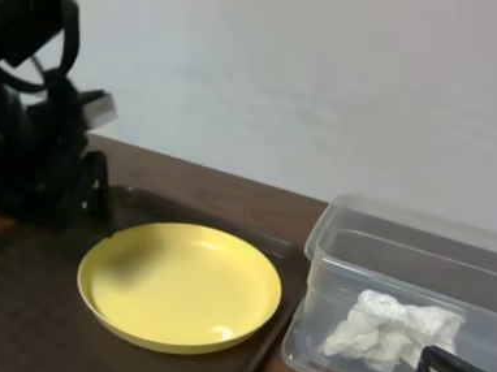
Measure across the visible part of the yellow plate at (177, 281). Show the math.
Physical span ~ 18.1 cm
Opposite edges: (80, 288), (280, 288)
Span in the image = 280 - 80 = 200 px
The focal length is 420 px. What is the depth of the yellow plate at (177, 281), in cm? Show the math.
Distance = focal length * physical span / span in the image = 420 * 18.1 / 200 = 38.0 cm
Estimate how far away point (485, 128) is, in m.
0.479
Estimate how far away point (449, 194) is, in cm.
52.5
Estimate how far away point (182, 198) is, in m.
0.581
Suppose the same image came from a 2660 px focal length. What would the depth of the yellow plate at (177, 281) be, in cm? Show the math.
Distance = focal length * physical span / span in the image = 2660 * 18.1 / 200 = 240.7 cm
